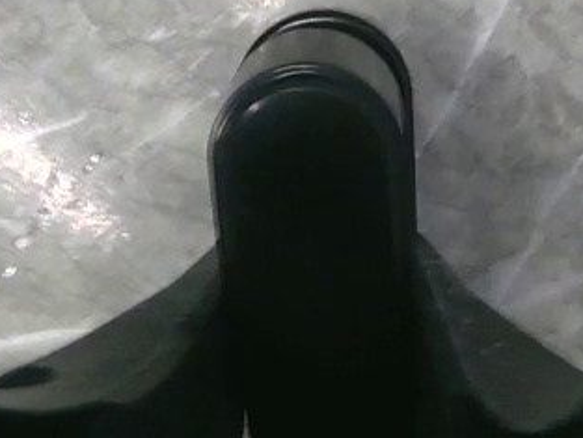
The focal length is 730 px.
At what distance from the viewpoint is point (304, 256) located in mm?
107

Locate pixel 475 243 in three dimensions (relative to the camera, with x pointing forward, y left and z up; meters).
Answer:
(0.162, -0.041, -0.005)

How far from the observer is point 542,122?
0.155 metres

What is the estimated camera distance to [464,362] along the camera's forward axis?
3.22 inches

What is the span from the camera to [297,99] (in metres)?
0.099

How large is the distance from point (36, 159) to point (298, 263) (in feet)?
0.257

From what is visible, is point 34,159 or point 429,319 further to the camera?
point 34,159

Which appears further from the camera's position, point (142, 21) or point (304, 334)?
point (142, 21)

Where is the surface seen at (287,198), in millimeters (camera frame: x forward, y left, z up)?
(104, 0, 3)

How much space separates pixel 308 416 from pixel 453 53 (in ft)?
0.268

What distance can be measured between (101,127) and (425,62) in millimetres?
70

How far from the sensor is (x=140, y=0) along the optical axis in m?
0.151

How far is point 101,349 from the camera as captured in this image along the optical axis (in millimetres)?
89

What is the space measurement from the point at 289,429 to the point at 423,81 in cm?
7.8

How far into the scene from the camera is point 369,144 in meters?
0.100

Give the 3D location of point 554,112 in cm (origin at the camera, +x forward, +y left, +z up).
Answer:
(15.4, -5.8, 2.3)

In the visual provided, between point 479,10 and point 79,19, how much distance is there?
0.084 meters

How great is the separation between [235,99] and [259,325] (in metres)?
0.034

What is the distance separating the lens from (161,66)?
0.154 metres

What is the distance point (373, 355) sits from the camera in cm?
11.1
